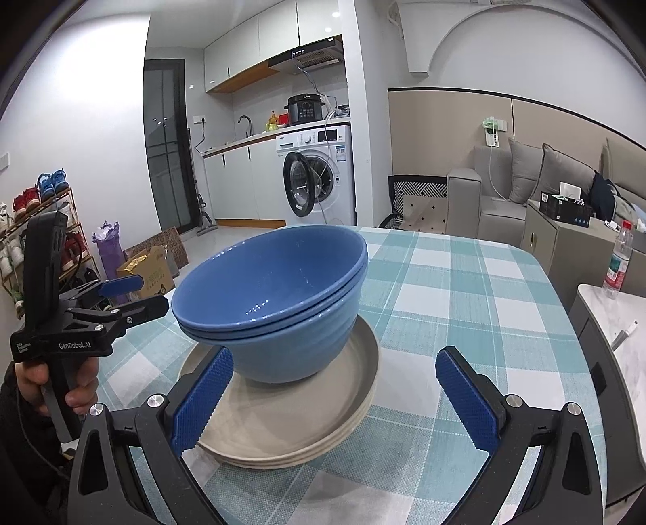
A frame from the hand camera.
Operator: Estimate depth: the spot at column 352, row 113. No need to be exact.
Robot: 138 cm
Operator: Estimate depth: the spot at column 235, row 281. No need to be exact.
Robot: 25 cm
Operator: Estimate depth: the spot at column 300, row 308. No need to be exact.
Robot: 13 cm
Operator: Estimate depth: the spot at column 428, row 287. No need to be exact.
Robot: 37 cm
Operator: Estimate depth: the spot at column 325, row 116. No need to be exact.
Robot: 170 cm
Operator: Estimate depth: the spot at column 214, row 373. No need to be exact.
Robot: 9 cm
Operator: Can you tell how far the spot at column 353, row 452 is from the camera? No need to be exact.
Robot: 16 cm
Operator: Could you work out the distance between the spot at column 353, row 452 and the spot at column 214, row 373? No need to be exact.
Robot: 14 cm
